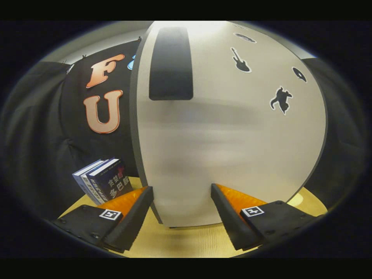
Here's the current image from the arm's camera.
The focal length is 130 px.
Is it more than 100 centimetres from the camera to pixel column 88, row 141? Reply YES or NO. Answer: NO
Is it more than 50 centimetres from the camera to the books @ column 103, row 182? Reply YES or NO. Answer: NO
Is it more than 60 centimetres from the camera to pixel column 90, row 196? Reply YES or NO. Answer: NO
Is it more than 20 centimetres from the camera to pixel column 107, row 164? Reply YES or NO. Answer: YES
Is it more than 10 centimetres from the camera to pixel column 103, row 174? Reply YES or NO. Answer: YES
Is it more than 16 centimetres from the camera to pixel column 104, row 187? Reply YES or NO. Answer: YES
